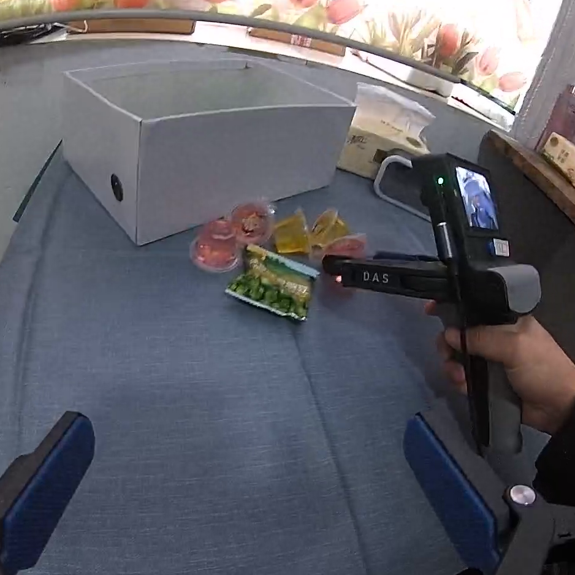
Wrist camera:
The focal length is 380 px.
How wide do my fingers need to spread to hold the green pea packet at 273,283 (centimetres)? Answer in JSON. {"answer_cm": 5.6}
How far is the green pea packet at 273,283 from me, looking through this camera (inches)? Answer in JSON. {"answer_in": 11.6}
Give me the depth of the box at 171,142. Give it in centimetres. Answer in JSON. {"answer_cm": 27.3}
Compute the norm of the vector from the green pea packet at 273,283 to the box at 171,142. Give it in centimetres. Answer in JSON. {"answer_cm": 13.9}
